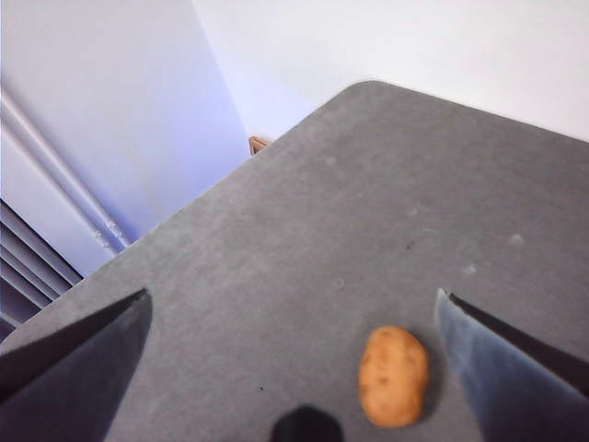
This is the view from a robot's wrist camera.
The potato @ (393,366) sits 0.280 metres from the gripper's fingertips.
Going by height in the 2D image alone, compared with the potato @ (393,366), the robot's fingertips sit higher.
